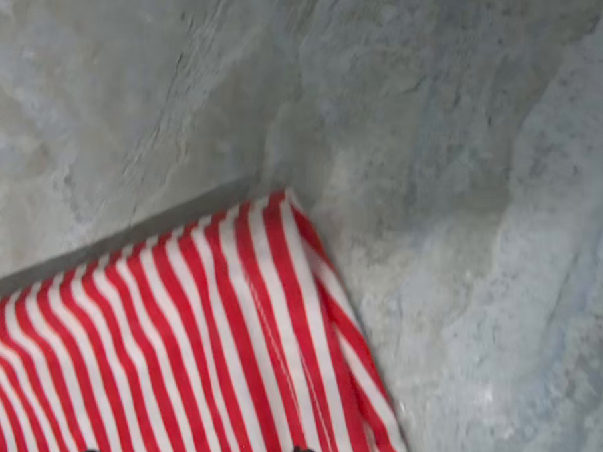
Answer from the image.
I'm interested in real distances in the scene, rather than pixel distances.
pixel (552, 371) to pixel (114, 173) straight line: 14 centimetres
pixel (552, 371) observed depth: 15 centimetres
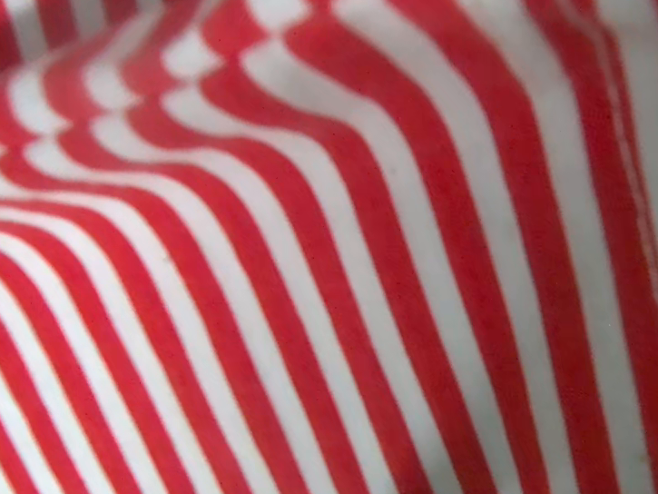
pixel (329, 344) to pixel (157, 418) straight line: 3 centimetres
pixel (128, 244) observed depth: 9 centimetres
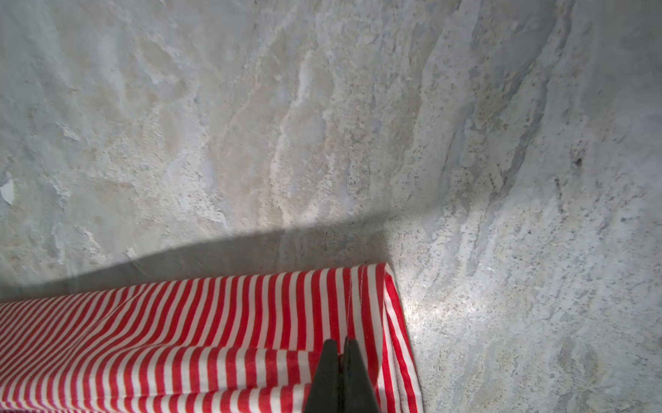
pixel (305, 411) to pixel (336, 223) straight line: 9 centimetres
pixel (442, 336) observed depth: 15 centimetres
